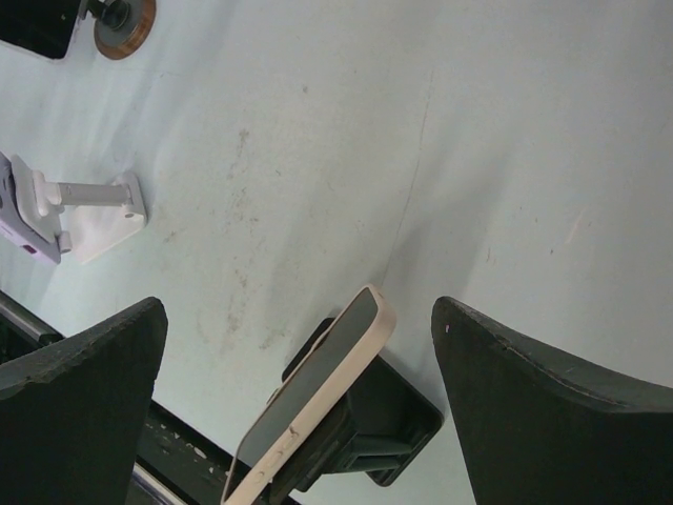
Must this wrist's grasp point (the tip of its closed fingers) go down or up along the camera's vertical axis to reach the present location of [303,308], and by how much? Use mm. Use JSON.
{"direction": "down", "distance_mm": 28}

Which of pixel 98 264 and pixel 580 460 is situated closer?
pixel 580 460

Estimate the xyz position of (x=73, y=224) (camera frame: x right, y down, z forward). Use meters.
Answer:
(-0.295, -0.031, 0.480)

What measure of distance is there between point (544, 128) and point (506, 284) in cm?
11.1

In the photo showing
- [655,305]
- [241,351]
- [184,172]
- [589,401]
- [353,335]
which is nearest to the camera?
[589,401]

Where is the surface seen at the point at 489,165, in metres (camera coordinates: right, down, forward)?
(0.108, -0.062, 0.334)

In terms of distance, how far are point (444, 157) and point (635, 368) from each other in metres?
0.18

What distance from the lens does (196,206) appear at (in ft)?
1.41

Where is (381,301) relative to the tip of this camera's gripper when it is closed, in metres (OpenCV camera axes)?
(0.037, 0.009, 0.102)

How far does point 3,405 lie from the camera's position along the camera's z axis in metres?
0.07

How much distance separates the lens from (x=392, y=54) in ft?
1.22

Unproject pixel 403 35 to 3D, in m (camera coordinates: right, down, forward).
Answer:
(0.053, -0.176, 0.371)

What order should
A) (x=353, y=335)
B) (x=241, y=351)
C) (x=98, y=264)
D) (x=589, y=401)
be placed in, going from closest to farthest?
1. (x=589, y=401)
2. (x=353, y=335)
3. (x=241, y=351)
4. (x=98, y=264)

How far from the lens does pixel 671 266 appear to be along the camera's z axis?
0.29 m

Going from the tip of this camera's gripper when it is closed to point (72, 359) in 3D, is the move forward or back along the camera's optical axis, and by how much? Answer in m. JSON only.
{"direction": "back", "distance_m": 0.061}

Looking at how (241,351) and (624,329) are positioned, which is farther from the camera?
(241,351)

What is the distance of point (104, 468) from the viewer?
100 millimetres

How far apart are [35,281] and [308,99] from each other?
39.0cm

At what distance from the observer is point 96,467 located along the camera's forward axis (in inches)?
3.77

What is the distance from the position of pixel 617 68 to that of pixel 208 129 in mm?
334

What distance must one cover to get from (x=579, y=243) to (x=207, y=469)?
34.4 centimetres

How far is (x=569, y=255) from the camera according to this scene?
1.011 feet

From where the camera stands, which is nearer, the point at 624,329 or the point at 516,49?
the point at 624,329

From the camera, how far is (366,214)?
1.194 ft

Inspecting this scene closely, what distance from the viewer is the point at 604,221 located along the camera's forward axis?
0.30m

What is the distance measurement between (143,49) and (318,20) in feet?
0.71

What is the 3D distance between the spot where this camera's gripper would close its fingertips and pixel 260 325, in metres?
0.25
